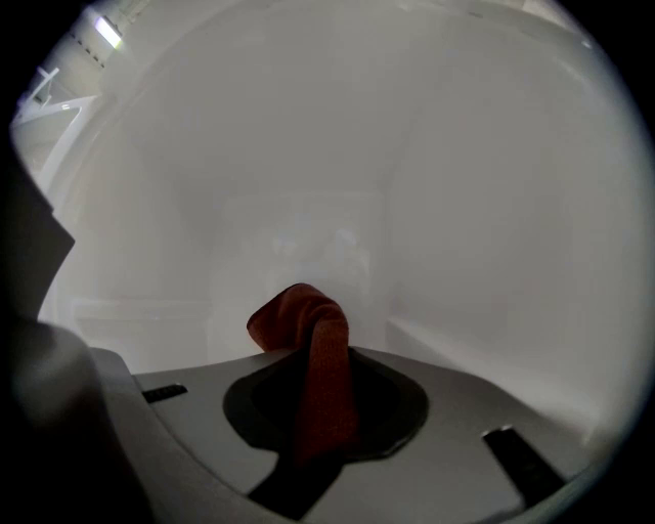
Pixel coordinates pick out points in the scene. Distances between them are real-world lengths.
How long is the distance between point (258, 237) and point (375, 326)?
0.503 ft

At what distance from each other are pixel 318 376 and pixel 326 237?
0.392ft

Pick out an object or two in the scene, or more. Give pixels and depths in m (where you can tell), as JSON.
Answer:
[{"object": "white back wall", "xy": [307, 184]}, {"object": "reddish-brown cloth", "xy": [307, 333], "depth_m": 0.108}]

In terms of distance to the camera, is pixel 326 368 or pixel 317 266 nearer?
pixel 326 368

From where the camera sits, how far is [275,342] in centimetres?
11.7

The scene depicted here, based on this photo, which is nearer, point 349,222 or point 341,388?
point 341,388

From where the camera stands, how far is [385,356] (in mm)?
78

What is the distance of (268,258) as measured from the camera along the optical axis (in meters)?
0.159

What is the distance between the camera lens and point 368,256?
148 mm

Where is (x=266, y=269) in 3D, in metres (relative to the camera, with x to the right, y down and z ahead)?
(-0.066, 0.009, 0.157)

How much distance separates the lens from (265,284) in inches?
6.13

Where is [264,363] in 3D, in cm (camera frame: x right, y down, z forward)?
(-3.5, 5.6, 7.1)

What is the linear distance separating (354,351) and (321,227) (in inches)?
4.57

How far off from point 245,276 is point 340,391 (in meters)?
0.143

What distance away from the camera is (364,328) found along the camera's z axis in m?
0.141

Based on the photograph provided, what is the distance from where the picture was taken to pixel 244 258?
0.160 m

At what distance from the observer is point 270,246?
16.0 centimetres

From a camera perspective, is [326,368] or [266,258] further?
[266,258]
